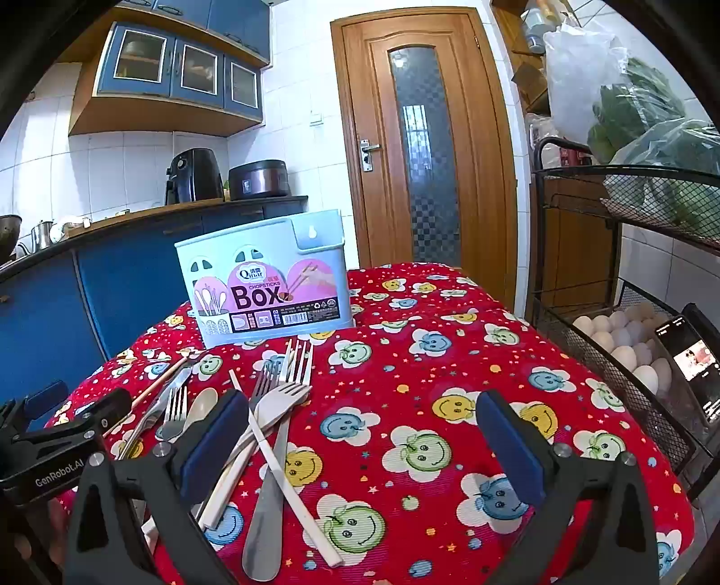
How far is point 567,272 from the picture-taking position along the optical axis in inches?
29.96

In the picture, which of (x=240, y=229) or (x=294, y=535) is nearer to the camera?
(x=294, y=535)

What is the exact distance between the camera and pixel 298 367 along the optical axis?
24.2 cm

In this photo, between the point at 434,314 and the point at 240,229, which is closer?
the point at 240,229

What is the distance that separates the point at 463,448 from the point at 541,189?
1.365 ft

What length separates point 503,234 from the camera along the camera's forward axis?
126.3cm

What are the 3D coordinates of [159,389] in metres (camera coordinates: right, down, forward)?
(-0.208, 0.079, 0.221)

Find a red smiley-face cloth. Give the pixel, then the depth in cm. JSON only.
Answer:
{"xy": [450, 360], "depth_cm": 22.0}

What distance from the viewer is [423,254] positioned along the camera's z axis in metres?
1.436

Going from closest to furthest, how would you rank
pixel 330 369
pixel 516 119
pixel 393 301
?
pixel 330 369 < pixel 393 301 < pixel 516 119

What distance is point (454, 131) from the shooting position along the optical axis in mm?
1126

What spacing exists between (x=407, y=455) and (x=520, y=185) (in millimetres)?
1467

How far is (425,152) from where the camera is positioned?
121.6 centimetres

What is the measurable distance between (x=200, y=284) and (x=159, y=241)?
1.808ft

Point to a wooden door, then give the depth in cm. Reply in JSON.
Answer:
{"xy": [423, 149], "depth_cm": 121.1}

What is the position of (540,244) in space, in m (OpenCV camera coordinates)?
(0.302, -0.115, 0.384)

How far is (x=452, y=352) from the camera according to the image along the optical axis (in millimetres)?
231

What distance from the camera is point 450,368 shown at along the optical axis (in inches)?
8.22

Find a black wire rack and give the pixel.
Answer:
(630, 342)

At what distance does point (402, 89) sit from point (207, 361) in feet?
5.026
